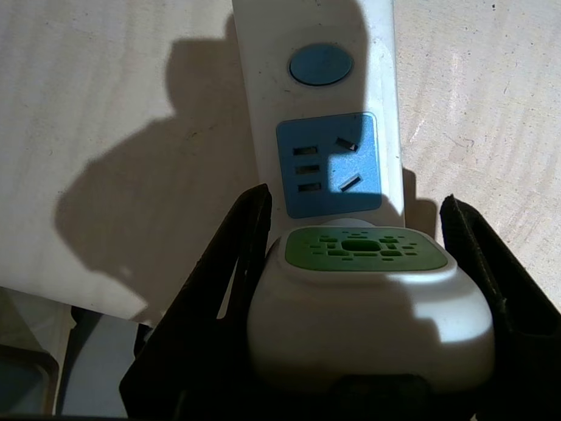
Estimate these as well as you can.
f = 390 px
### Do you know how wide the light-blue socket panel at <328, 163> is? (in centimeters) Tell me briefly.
Width-wise, the light-blue socket panel at <328, 163> comes in at 3.1cm.

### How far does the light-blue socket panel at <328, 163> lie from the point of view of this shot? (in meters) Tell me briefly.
The light-blue socket panel at <328, 163> appears at a camera distance of 0.121m.

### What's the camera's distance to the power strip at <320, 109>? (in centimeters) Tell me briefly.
The distance between the lens and the power strip at <320, 109> is 12.0cm.

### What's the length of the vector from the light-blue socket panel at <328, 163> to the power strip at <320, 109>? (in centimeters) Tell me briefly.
distance from the light-blue socket panel at <328, 163> to the power strip at <320, 109> is roughly 1.7cm

